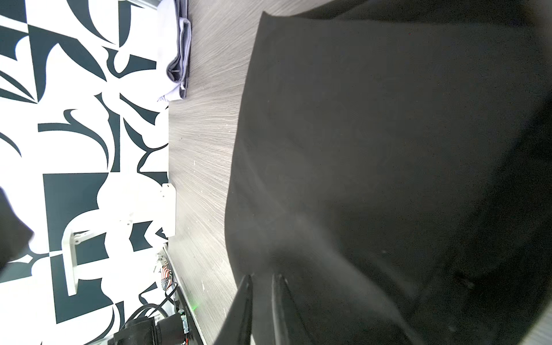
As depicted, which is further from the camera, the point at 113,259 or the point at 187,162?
the point at 113,259

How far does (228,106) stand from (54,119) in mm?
545

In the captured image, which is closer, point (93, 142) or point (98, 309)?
point (93, 142)

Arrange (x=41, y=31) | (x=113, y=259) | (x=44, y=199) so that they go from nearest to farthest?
(x=41, y=31) < (x=44, y=199) < (x=113, y=259)

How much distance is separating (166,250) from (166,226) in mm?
177

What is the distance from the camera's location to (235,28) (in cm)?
27.7

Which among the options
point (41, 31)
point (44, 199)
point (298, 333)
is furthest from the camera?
point (44, 199)

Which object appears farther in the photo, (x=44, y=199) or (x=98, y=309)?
(x=98, y=309)

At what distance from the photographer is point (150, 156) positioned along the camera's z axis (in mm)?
655

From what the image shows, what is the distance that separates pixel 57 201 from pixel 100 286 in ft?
0.977

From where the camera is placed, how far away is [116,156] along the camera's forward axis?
0.604m

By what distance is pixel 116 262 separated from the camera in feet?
2.153

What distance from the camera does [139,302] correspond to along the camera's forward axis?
0.725m

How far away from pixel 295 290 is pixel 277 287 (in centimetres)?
8.4

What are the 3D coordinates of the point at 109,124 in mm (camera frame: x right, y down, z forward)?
(-470, -139, 580)

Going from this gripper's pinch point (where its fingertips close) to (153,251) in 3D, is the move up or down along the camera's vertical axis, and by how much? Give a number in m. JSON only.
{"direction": "down", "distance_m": 0.218}

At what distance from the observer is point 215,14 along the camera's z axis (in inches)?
12.94

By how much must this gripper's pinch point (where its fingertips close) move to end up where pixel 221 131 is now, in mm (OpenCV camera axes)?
(-76, -116, 228)

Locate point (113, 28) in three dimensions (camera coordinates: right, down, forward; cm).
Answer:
(-43.0, -38.2, 54.2)

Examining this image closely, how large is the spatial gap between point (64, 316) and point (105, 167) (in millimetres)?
453

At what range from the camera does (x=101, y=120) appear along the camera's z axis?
56.6 cm

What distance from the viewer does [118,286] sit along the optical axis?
0.672 metres

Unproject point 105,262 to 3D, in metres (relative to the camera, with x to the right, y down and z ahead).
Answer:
(-0.533, 0.275, 0.637)

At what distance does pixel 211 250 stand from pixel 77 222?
0.498 m

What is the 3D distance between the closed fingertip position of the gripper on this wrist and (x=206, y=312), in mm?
402

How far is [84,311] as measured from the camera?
0.628 m

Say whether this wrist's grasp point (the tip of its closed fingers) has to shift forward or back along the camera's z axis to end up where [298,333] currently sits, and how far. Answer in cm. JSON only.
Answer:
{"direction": "back", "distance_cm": 3.4}
